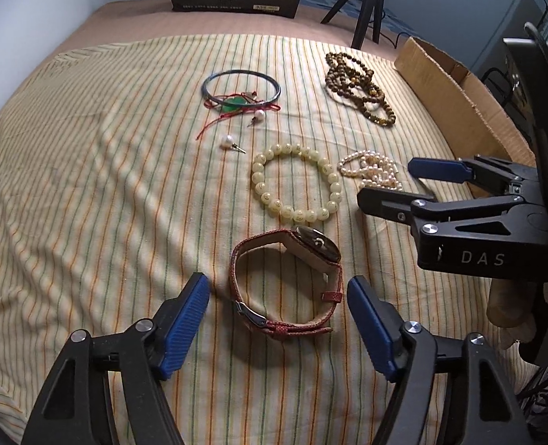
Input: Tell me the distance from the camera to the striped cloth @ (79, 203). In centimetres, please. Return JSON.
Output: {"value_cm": 12.3}
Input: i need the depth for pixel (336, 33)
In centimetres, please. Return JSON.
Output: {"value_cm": 31.9}
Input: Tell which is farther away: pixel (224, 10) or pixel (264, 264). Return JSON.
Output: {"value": "pixel (224, 10)"}
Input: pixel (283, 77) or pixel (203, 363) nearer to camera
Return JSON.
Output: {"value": "pixel (203, 363)"}
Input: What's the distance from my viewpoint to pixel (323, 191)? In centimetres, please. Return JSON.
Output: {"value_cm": 15.8}
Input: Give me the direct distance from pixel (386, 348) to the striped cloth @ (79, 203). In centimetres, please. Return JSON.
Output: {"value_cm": 18.5}
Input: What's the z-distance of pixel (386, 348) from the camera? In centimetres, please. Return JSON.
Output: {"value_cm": 6.6}
